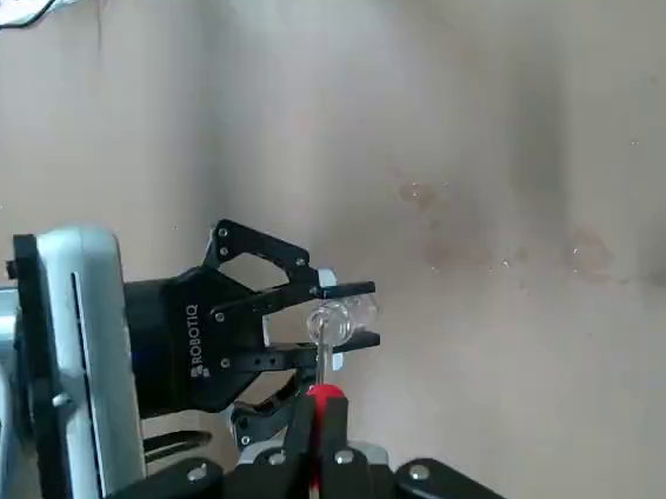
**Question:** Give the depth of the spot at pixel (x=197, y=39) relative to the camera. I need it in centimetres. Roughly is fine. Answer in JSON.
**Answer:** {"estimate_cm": 51}

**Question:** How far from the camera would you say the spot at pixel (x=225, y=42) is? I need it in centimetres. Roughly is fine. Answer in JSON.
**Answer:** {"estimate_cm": 49}

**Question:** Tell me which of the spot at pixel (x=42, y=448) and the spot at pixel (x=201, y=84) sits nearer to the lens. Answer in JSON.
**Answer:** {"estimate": "spot at pixel (x=42, y=448)"}

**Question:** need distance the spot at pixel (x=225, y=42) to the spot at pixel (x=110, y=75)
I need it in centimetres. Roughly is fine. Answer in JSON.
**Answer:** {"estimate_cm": 17}

